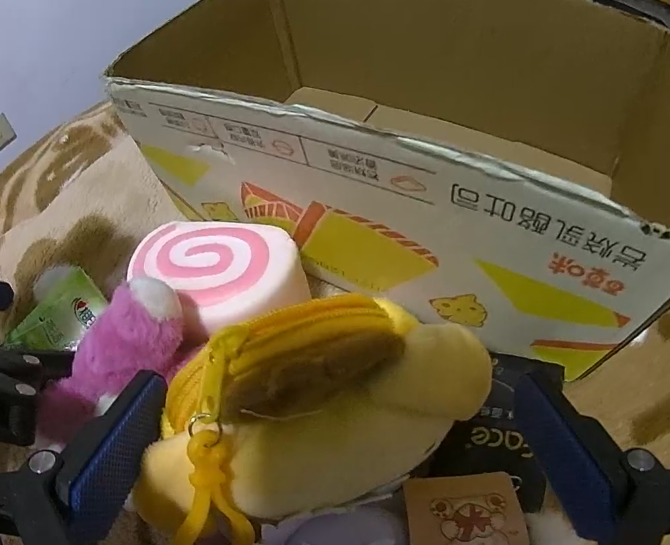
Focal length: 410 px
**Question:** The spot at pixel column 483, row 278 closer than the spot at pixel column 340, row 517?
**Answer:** no

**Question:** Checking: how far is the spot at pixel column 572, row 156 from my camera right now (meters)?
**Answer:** 0.215

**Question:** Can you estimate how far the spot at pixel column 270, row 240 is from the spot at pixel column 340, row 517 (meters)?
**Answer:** 0.106

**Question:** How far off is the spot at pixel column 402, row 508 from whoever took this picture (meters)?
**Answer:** 0.110

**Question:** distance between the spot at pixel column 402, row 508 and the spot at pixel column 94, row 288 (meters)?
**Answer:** 0.174

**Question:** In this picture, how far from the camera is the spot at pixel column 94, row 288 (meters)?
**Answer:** 0.183

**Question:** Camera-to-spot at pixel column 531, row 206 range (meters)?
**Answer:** 0.091

